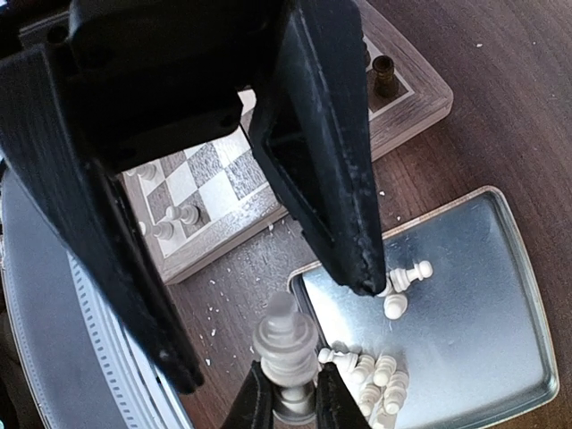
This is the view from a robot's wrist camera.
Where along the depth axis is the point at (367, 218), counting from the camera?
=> 6.7 centimetres.
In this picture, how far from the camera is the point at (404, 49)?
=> 18.8 centimetres.
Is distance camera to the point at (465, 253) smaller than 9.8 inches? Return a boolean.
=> True
